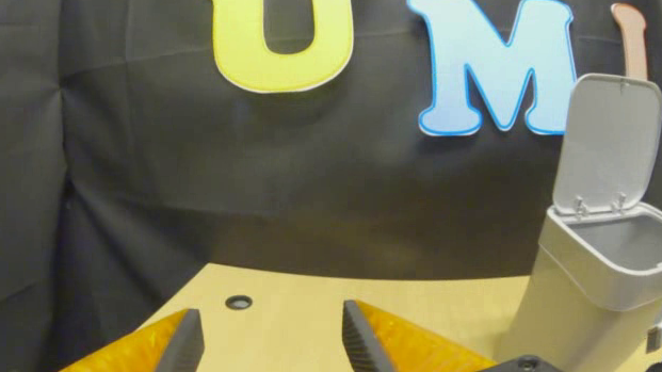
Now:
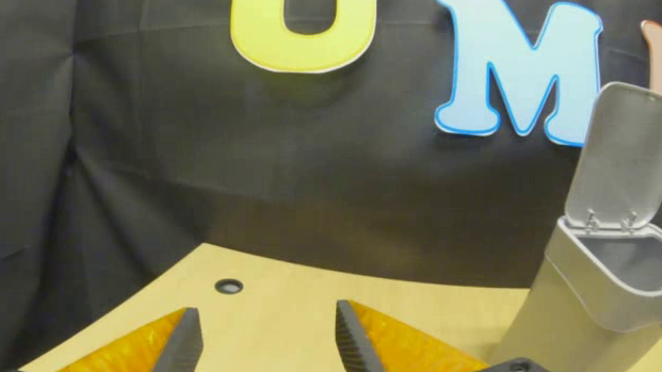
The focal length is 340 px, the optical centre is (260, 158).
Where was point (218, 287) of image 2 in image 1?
[227, 304]
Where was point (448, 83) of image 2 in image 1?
[428, 88]
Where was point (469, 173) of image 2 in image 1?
[458, 172]
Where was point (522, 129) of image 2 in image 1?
[504, 124]
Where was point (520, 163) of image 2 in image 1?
[507, 157]
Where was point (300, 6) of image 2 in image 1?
[279, 26]
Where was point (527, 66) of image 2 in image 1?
[502, 63]
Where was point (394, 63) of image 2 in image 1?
[375, 73]
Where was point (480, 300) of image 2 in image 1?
[483, 291]
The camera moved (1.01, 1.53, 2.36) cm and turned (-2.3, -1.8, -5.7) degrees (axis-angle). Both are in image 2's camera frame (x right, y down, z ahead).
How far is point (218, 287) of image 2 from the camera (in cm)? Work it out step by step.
Match in image 1: (227, 304)
Lens distortion: too large to triangulate
Depth ≈ 65.0 cm
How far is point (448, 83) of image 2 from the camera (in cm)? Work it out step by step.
Match in image 1: (428, 88)
Lens distortion: too large to triangulate
Depth ≈ 53.7 cm
